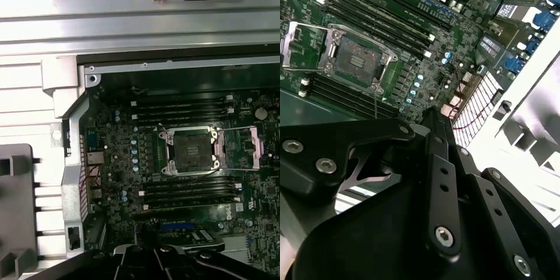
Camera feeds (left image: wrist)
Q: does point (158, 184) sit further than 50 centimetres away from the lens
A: no
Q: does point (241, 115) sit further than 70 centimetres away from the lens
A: no
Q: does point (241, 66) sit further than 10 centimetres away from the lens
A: yes
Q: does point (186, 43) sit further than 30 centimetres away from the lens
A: yes
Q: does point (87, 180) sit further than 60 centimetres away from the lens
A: no
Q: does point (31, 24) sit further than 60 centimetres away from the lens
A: no
